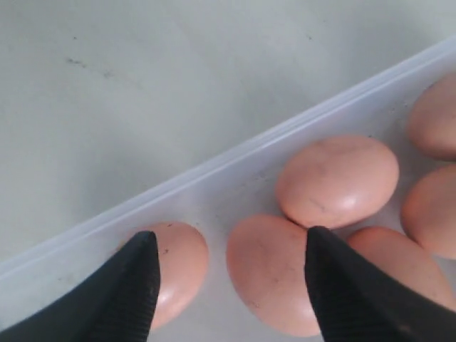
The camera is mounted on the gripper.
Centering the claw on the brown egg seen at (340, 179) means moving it 4.8 centimetres right and 1.2 centimetres up.
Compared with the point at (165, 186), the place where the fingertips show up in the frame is lower.
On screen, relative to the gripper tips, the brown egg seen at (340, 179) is higher.
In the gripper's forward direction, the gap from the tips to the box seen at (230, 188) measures 8.3 centimetres.
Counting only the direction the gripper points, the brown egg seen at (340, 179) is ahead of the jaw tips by 3.7 centimetres.
